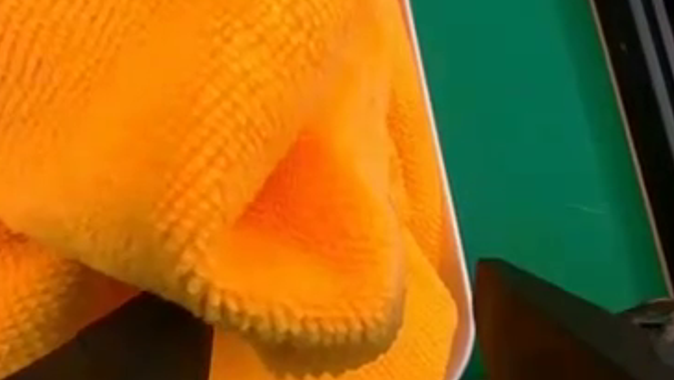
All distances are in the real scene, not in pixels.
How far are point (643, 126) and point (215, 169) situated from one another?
256 millimetres

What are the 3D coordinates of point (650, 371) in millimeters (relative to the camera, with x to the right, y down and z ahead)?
(33, 19, 66)

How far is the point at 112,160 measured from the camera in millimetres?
79

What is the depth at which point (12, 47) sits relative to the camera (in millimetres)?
78

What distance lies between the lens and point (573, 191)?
27.3cm

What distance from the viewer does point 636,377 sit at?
0.222 ft

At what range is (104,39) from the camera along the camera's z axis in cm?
8.0

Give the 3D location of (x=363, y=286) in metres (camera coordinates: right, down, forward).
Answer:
(0.004, 0.014, 0.088)

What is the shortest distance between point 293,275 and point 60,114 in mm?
40

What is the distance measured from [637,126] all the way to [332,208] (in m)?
0.236

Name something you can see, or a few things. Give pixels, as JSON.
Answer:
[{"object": "white tub", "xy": [445, 243]}]

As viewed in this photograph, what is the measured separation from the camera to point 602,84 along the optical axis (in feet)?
0.929

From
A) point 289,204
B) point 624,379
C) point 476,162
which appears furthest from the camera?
point 476,162

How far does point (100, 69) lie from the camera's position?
0.080 meters

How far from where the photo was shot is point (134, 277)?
0.263ft

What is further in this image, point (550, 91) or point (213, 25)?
point (550, 91)

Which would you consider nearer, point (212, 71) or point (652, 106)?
point (212, 71)
